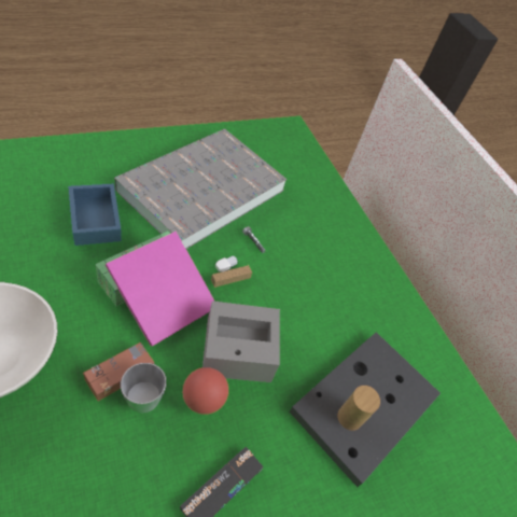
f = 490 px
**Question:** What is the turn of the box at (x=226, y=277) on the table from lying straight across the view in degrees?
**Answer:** 24°.

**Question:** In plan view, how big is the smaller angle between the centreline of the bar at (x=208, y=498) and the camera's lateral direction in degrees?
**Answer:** 43°.

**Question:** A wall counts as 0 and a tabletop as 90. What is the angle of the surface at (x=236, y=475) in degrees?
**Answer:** 90°.

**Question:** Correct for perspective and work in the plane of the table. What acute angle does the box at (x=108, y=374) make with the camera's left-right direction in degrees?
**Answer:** 38°.

